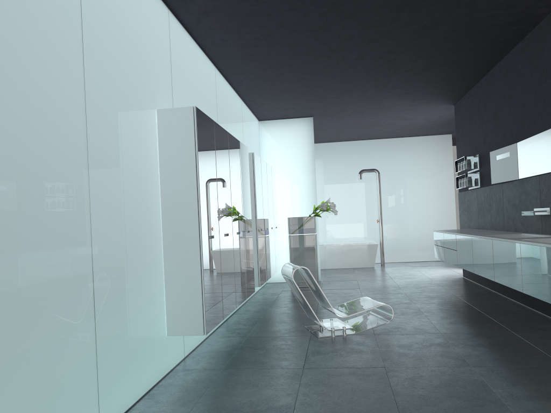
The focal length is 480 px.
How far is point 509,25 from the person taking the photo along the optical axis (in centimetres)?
610

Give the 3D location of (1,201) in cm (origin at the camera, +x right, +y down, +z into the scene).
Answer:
(-140, -8, 244)

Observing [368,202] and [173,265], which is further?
[368,202]

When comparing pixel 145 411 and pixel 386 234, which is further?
pixel 386 234

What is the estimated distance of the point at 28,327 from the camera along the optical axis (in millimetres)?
2600

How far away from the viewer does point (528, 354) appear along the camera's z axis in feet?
15.3

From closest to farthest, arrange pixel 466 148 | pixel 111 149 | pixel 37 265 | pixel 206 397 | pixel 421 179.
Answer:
pixel 37 265 → pixel 111 149 → pixel 206 397 → pixel 466 148 → pixel 421 179

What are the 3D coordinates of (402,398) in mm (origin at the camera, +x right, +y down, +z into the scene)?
(986, 1410, 3697)

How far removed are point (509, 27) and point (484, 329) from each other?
3.87m

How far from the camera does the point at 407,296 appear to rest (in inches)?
330

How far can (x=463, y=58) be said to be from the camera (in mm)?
7351

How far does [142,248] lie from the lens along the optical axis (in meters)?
4.16

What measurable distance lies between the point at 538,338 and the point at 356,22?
4.19 metres

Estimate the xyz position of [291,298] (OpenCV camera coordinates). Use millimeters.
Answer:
(290, 1495, 8712)

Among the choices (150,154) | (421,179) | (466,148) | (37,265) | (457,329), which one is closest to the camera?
(37,265)

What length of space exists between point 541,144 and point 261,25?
3856mm

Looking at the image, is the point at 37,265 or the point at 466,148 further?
the point at 466,148

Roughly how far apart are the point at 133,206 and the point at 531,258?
3.92 meters

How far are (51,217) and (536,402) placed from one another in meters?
3.59

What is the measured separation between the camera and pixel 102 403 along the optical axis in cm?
335

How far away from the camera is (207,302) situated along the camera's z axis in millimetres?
4691

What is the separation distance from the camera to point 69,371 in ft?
9.73

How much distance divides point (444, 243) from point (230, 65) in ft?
16.3
